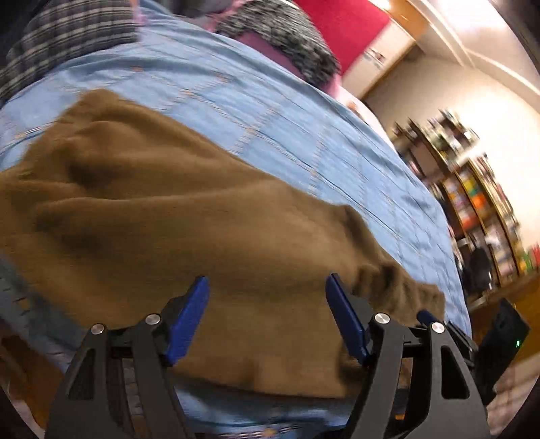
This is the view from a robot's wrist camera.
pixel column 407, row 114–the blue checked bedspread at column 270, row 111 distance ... 437 centimeters
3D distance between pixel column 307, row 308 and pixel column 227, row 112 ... 32 centimeters
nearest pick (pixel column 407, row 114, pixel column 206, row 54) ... Pixel column 206, row 54
